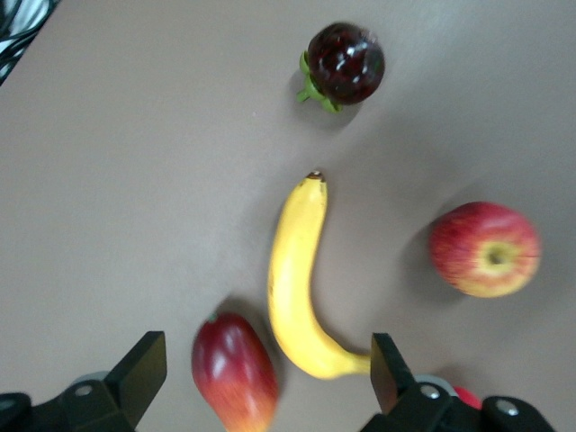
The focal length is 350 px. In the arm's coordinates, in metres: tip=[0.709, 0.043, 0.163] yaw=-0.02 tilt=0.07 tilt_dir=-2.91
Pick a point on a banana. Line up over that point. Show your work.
Banana: at (292, 288)
Going straight down, the gripper lands at: (289, 278)
Error right in the picture ≈ 0.002 m
Error up in the picture ≈ -0.009 m
Picture right, in the arm's axes = (cos(yaw), sin(yaw)) = (cos(-0.02), sin(-0.02)) = (1.000, -0.020)
Picture up, in the arm's axes = (-sin(yaw), cos(yaw)) = (0.020, 1.000)
Move = error right × picture right + error up × picture up = 0.002 × (1.000, -0.020) + (-0.009) × (0.020, 1.000) = (0.002, -0.009) m
New position = tip + move = (0.709, 0.043) + (0.002, -0.009) = (0.711, 0.034) m
Length of the move = √(0.002² + (-0.009)²) = 0.009 m
Lined up before the move (within 0.02 m)? 0.009 < 0.02, so yes
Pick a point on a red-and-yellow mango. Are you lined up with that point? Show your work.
Red-and-yellow mango: at (234, 372)
Going straight down, the gripper lands at: (289, 278)
Error right in the picture ≈ -0.046 m
Error up in the picture ≈ -0.078 m
Picture right, in the arm's axes = (cos(yaw), sin(yaw)) = (cos(-0.02), sin(-0.02)) = (1.000, -0.020)
Picture up, in the arm's axes = (-sin(yaw), cos(yaw)) = (0.020, 1.000)
Move = error right × picture right + error up × picture up = -0.046 × (1.000, -0.020) + (-0.078) × (0.020, 1.000) = (-0.048, -0.077) m
New position = tip + move = (0.709, 0.043) + (-0.048, -0.077) = (0.661, -0.034) m
Length of the move = √((-0.048)² + (-0.077)²) = 0.091 m
Lined up (within 0.02 m)? 0.091 ≥ 0.02, so no
